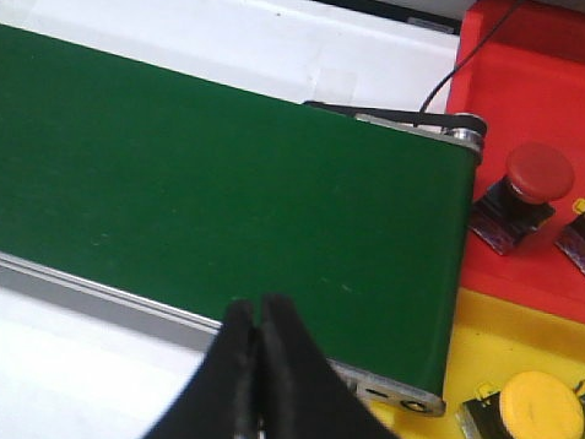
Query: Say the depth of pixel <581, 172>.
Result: 0.448 m
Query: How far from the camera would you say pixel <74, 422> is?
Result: 0.347 m
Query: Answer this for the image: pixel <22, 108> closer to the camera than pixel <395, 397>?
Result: No
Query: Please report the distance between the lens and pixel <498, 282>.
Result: 0.370 m
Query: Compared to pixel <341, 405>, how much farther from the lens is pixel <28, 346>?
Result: 0.285 m
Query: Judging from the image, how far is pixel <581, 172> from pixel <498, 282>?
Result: 0.135 m
